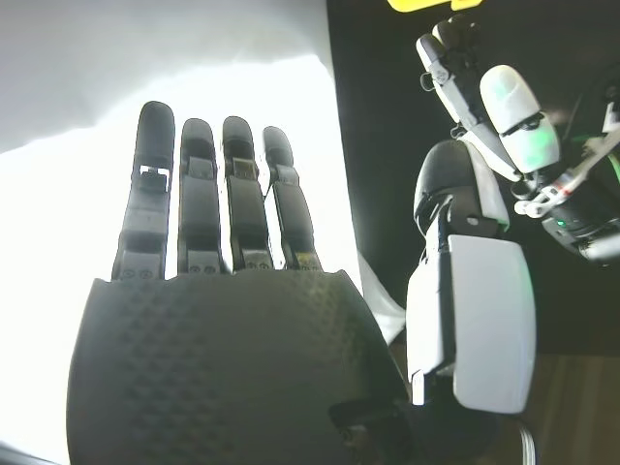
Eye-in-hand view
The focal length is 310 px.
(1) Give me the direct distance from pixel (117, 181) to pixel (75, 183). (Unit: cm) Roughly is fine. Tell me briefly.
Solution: I'd say 4 cm.
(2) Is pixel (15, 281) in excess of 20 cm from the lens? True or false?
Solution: true
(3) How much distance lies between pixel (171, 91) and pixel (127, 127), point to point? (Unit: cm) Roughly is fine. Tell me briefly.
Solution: I'd say 6 cm.
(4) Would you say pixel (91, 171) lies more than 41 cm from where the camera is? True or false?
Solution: false
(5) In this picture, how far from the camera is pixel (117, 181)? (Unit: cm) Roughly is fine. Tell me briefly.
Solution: The depth is 30 cm.
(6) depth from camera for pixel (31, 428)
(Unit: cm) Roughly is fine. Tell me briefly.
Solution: It's roughly 29 cm from the lens.
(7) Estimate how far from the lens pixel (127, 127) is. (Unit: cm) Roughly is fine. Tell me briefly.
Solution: Estimated at 30 cm.
